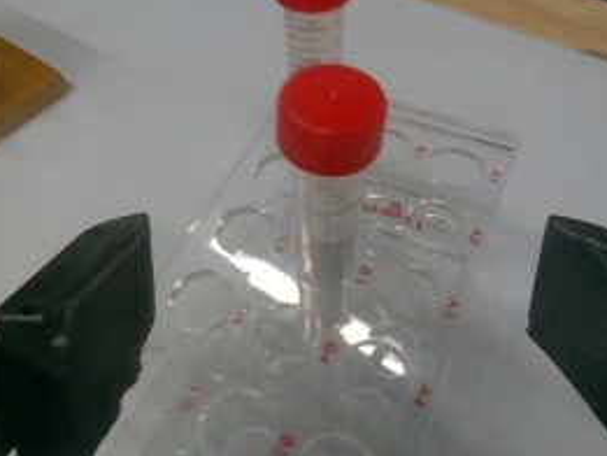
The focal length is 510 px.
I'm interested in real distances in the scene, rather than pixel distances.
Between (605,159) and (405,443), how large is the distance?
8.00 inches

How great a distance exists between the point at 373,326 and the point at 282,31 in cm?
24.2

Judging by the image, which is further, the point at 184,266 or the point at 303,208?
the point at 184,266

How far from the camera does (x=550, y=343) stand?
0.091m

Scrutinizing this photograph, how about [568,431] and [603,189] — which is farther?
[603,189]

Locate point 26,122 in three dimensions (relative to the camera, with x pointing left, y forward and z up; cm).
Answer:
(15.5, 27.6, 5.9)

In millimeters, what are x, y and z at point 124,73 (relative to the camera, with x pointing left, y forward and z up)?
(108, 298, 93)

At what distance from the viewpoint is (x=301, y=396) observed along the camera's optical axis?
0.120 metres

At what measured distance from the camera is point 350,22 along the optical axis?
12.61 inches

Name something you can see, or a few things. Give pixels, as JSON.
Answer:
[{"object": "clear rack", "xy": [450, 322]}]

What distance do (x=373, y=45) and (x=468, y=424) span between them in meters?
0.220

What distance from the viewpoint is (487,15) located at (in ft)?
1.161

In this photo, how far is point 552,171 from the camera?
0.246 m

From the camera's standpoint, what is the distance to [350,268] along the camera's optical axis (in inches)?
5.29

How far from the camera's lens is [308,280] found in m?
0.136

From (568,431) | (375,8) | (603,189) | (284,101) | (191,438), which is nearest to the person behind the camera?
(284,101)

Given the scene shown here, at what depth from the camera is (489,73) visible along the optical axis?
288 mm

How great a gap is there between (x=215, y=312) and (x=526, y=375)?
12.6cm
